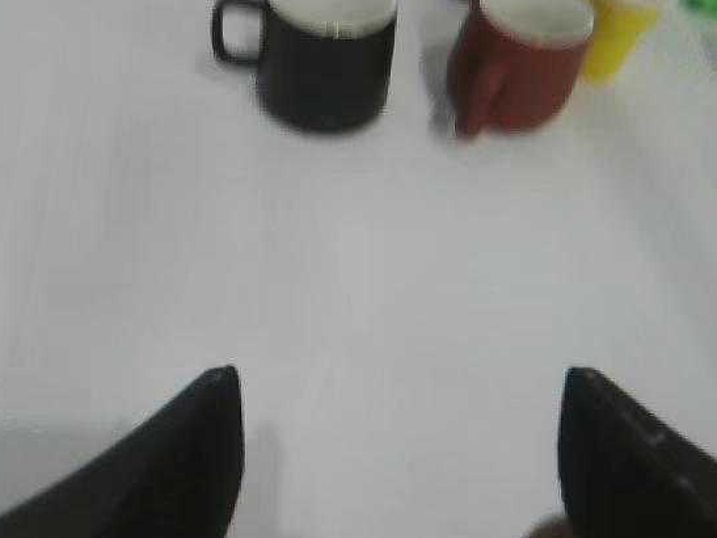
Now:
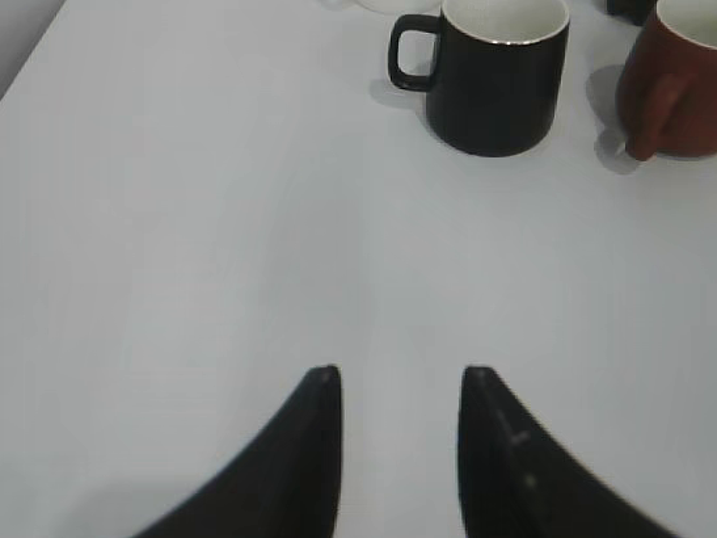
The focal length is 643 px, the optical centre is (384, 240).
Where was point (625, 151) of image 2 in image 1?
[456, 129]
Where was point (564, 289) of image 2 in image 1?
[400, 273]
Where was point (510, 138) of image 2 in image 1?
[344, 119]
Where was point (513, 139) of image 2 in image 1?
[347, 117]
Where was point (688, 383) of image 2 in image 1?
[513, 358]
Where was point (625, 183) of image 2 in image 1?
[456, 162]
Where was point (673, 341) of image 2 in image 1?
[499, 318]
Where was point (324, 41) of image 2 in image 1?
[140, 5]
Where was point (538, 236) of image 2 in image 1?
[374, 221]
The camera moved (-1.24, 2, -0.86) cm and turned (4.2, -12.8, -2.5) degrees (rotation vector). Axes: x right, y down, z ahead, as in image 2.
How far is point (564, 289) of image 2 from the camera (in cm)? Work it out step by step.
Same point in image 1: (400, 273)
Lens distortion: small
Without the rotation = (400, 273) rotated by (-4.2, 12.8, 2.5) degrees = (545, 326)
Shift in y = 326 - 289 = 37 px
Pixels from centre = 326 - 240 = 86 px
Depth = (focal length · move down - pixels from centre · move ahead) / shift = (643 · 2 - 86 · (-0.86)) / 37 = (1286 - (-73.96)) / 37 = 1359.96 / 37 = 36.8 cm
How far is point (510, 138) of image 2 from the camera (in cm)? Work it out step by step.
Same point in image 1: (344, 119)
Lens distortion: small
Without the rotation = (344, 119) rotated by (-4.2, 12.8, 2.5) degrees = (493, 168)
Shift in y = 168 - 138 = 30 px
Pixels from centre = 168 - 240 = -72 px
Depth = (focal length · move down - pixels from centre · move ahead) / shift = (643 · 2 - (-72) · (-0.86)) / 30 = (1286 - 61.92) / 30 = 1224.08 / 30 = 40.8 cm
